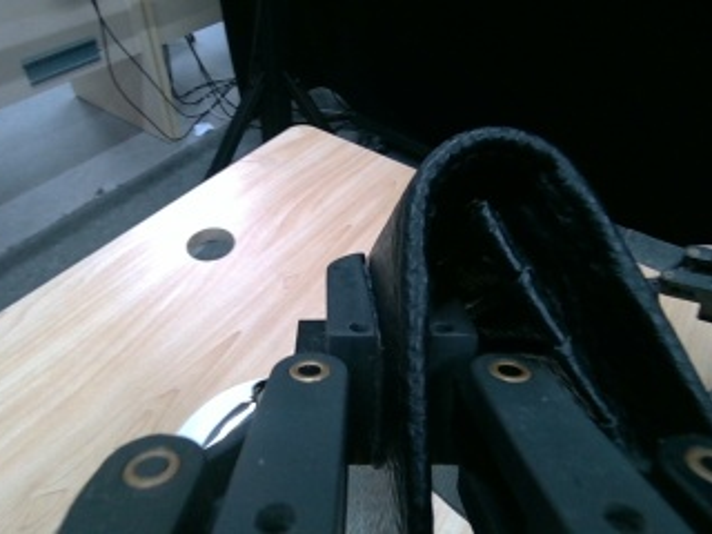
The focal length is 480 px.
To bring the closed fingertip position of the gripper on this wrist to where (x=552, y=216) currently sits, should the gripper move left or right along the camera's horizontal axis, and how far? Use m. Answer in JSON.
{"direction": "right", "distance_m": 0.034}

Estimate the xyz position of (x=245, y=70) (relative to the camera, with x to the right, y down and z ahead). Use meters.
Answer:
(-0.330, -0.588, 1.423)

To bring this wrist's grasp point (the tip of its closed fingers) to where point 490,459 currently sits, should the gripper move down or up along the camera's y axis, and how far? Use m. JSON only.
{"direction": "down", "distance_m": 0.019}

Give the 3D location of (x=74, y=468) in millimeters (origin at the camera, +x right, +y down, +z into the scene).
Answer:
(-202, 145, 334)

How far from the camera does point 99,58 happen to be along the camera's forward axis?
130.2 cm

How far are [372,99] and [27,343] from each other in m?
1.332

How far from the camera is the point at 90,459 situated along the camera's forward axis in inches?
13.34

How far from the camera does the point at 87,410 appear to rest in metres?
0.363

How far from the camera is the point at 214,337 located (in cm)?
41.7

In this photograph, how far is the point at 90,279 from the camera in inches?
17.84

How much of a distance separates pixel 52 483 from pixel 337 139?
19.30 inches

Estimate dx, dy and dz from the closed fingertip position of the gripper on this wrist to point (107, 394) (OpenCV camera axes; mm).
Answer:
(-202, 95, 260)

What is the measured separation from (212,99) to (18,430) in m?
1.621

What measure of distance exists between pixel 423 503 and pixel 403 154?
160.7 cm

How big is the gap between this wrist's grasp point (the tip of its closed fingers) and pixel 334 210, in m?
0.436

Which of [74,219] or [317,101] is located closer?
[74,219]

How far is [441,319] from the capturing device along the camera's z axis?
0.274 feet

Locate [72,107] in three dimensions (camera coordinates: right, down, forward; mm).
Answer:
(-1063, -596, 1747)

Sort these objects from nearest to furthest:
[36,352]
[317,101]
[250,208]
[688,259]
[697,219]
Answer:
[688,259] < [36,352] < [250,208] < [697,219] < [317,101]

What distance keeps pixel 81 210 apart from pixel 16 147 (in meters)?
0.458

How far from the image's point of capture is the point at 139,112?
1617 mm

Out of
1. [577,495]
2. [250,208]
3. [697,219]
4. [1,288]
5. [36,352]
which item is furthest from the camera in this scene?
[1,288]

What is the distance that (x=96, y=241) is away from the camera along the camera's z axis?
4.253 feet

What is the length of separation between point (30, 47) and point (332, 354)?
145.1 cm

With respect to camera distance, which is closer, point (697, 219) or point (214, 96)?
point (697, 219)

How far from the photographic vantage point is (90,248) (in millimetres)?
1278

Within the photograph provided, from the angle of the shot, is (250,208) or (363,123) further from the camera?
(363,123)
